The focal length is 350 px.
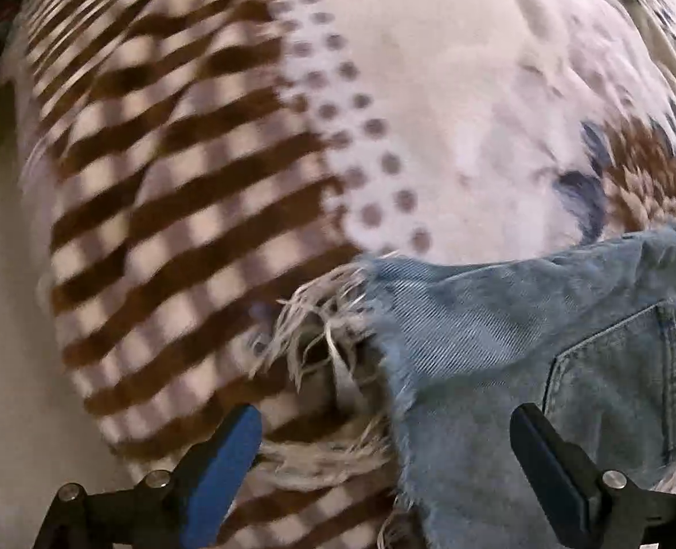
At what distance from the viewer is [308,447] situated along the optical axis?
0.148 m

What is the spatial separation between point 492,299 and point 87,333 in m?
0.201

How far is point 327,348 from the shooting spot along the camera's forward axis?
0.152m

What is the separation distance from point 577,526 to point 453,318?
0.362ft

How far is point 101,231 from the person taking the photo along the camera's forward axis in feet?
0.471

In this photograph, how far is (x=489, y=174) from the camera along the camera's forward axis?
17.6 cm

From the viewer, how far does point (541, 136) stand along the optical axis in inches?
7.18

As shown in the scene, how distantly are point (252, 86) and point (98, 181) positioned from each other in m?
0.091

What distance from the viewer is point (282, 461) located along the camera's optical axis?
0.145m

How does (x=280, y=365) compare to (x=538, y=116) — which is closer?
(x=280, y=365)

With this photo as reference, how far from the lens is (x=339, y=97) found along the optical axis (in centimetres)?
16.7

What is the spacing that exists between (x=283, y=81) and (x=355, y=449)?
0.612 feet

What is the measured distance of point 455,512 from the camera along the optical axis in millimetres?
150

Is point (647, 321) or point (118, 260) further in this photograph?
point (647, 321)

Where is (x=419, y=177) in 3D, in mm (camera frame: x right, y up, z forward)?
(40, 50, 170)

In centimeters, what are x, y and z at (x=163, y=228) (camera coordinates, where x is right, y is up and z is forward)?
(-8.2, 2.3, 15.0)

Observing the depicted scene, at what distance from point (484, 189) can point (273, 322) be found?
5.07 inches

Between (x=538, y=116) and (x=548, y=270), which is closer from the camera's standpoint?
(x=548, y=270)

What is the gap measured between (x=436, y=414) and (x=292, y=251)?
0.102m

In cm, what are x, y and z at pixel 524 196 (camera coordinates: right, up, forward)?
(10.6, 4.7, 17.9)

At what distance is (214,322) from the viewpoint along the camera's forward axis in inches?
5.96
